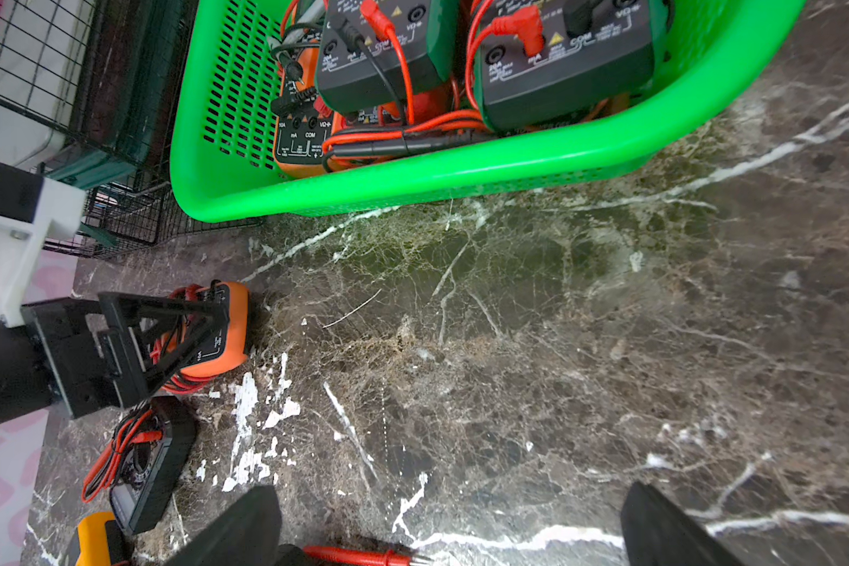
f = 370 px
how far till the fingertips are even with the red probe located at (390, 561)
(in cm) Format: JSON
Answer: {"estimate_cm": 8.3}
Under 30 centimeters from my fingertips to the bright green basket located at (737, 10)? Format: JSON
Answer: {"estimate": true}
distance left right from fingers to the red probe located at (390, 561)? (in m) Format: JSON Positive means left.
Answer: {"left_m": 0.041}
